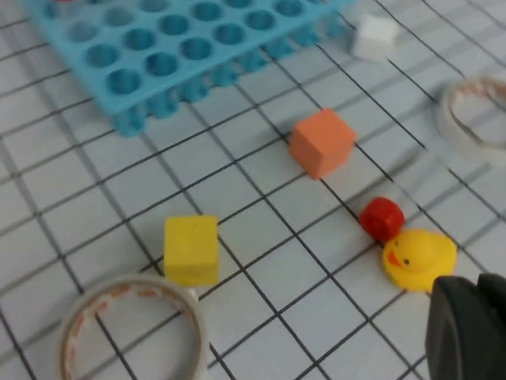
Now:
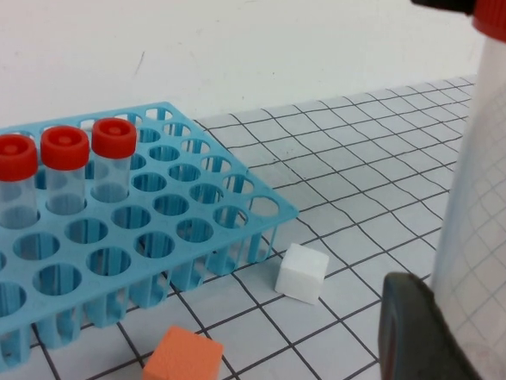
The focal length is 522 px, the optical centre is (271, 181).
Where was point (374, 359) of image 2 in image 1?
[430, 98]
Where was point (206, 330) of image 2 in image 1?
[300, 85]
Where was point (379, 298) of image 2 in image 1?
[435, 54]
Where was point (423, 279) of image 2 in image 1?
[474, 38]
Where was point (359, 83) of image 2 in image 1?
out of view
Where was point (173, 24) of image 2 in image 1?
out of view
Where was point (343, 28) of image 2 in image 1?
out of view
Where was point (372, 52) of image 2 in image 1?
out of view
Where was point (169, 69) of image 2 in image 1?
out of view
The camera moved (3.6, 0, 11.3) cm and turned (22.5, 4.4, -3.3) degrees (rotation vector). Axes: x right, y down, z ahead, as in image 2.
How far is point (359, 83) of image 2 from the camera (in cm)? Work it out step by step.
In image 1: out of view, so can't triangulate
Depth ≈ 77.4 cm
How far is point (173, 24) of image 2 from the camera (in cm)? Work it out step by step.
In image 1: out of view, so can't triangulate
Depth ≈ 53.3 cm
